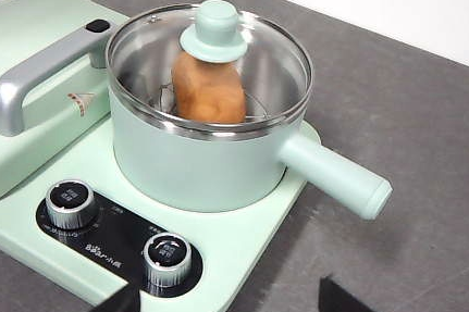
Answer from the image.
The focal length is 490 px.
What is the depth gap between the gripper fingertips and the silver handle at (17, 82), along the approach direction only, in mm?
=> 254
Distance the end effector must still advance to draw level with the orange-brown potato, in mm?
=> 261
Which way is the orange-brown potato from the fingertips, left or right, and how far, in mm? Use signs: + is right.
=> -15
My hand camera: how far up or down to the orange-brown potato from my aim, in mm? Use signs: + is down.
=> -1
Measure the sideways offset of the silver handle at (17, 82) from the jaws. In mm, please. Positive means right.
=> -153
